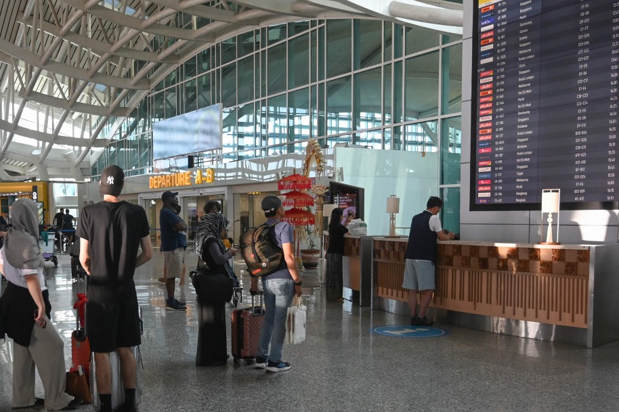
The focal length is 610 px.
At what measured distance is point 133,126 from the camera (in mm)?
34455

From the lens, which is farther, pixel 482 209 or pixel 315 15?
pixel 315 15

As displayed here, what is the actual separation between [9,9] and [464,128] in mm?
24601

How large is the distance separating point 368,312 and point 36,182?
24447 millimetres

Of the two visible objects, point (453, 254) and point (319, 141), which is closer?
point (453, 254)

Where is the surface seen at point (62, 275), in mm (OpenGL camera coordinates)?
(-5960, -1665, -15025)

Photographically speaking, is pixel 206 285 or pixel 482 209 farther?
pixel 482 209

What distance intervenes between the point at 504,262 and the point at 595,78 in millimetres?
2356

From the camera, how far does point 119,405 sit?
417cm

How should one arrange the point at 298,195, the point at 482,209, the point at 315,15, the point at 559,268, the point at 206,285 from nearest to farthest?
the point at 206,285, the point at 559,268, the point at 482,209, the point at 298,195, the point at 315,15

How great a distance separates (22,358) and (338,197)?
10.6 meters

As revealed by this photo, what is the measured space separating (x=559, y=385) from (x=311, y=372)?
6.75ft

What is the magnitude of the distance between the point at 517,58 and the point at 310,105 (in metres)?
13.4

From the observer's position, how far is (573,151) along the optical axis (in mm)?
7175

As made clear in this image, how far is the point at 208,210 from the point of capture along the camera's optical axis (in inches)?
258

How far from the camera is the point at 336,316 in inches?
337

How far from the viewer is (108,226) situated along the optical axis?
3.99 m

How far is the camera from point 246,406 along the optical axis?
4.46 m

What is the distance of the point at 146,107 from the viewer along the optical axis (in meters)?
32.8

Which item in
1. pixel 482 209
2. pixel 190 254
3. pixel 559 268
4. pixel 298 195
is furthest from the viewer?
pixel 190 254

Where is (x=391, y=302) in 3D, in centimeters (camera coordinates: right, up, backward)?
(120, -140, -892)

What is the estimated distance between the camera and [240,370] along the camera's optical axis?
18.2 feet

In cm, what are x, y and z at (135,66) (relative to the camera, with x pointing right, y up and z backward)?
(-911, 730, -3219)
